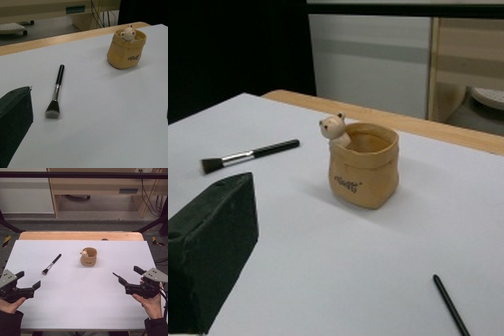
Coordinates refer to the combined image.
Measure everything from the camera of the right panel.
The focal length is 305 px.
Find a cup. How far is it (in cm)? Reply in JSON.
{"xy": [364, 167], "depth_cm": 31.8}
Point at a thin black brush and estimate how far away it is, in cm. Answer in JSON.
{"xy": [451, 303], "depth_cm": 24.8}
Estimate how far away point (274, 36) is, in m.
1.557
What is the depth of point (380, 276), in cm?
27.7
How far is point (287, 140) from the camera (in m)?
0.505
